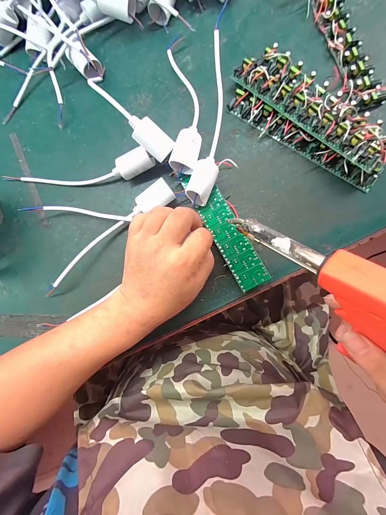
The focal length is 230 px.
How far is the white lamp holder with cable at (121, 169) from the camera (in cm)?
30.0
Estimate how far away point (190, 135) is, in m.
0.27
